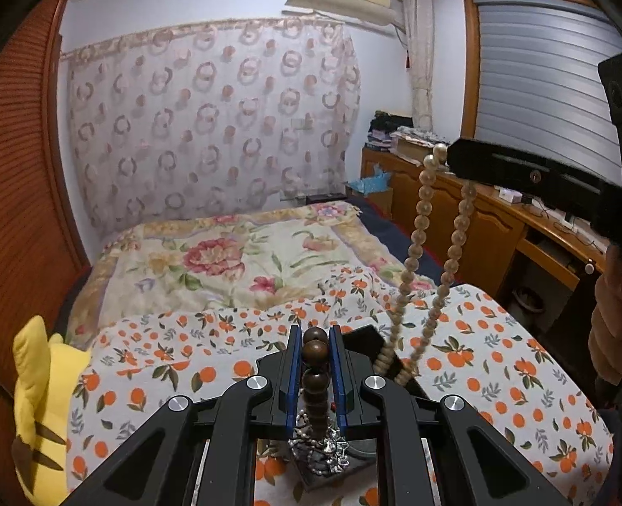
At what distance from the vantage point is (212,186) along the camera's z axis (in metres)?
1.819

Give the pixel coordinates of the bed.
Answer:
(504, 352)

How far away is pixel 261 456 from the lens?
0.180m

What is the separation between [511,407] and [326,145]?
207.0 centimetres

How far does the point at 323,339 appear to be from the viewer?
11.9 centimetres

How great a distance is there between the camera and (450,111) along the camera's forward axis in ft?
5.249

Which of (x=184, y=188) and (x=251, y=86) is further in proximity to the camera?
(x=184, y=188)

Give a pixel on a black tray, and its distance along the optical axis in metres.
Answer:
(375, 340), 0.256 metres

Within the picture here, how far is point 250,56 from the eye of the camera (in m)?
1.426

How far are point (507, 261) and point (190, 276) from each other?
1501 mm

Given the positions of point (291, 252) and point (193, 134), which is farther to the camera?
point (193, 134)

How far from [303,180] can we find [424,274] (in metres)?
1.429

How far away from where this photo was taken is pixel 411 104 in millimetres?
1951

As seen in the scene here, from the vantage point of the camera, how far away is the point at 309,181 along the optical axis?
2085 mm

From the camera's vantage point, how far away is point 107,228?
157.0 cm

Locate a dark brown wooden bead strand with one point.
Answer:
[315,352]

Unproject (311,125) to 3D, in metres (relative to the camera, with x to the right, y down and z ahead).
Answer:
(0.000, -1.005, 1.855)

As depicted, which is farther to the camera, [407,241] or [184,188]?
[184,188]

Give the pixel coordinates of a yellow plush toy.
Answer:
(41, 403)

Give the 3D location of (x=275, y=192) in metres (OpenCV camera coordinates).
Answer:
(-0.293, -0.497, 2.049)

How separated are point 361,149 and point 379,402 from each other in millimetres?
2327
